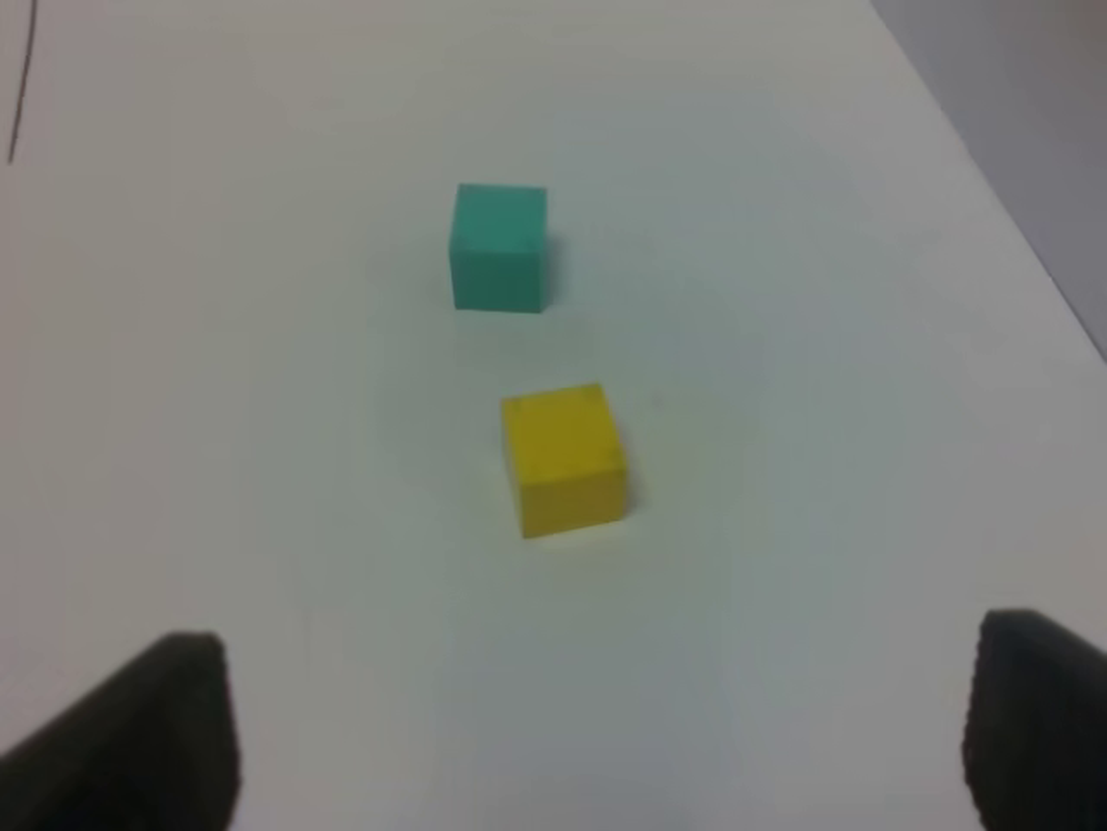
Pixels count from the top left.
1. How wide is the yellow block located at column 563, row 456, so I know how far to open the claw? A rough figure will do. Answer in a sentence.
Width-wise, the yellow block located at column 563, row 456 comes in at 4cm.
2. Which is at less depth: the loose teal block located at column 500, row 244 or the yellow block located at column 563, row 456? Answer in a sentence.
Of the yellow block located at column 563, row 456 and the loose teal block located at column 500, row 244, the one nearer the lens is the yellow block.
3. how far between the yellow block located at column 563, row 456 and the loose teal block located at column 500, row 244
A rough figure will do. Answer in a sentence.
The yellow block located at column 563, row 456 and the loose teal block located at column 500, row 244 are 12cm apart.
